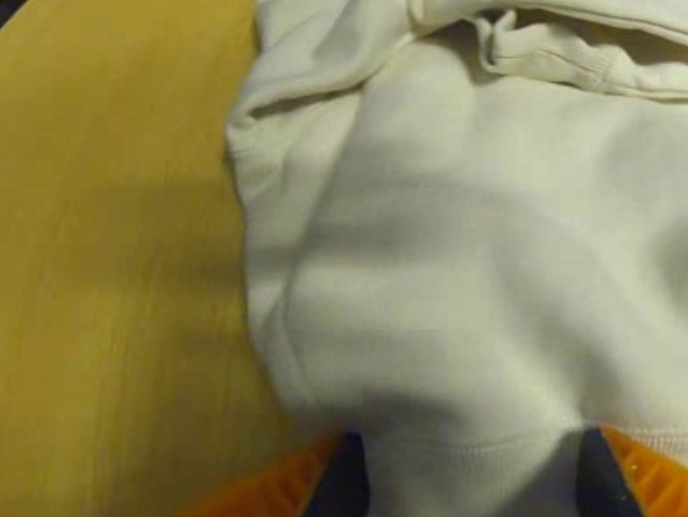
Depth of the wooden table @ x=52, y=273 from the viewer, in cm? 23.3
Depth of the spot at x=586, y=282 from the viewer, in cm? 15.2
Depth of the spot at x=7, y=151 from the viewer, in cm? 30.1
